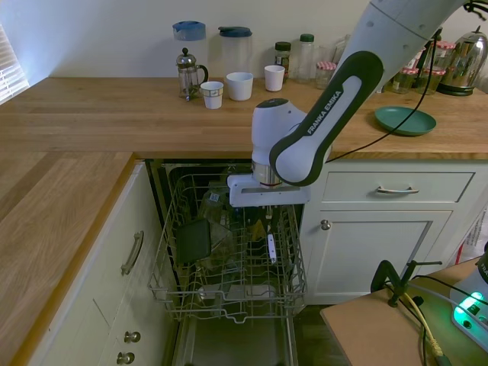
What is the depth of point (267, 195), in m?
0.732
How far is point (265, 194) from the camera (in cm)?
73.1
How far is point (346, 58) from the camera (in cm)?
47.3
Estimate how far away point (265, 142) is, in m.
0.638
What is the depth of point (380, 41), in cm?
45.2
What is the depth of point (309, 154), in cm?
52.4
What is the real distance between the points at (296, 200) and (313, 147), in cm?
24.5
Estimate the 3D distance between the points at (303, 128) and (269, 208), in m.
0.292
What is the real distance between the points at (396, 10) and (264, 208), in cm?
48.2
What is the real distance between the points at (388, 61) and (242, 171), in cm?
37.2
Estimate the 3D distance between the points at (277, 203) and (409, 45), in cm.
42.2
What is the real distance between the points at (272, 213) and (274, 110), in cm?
27.3
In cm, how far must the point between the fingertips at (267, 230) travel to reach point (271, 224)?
3.2
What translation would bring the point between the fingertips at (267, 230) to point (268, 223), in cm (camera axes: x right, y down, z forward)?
0.2, -2.4, -2.7
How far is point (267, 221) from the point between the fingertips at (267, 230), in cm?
4.1
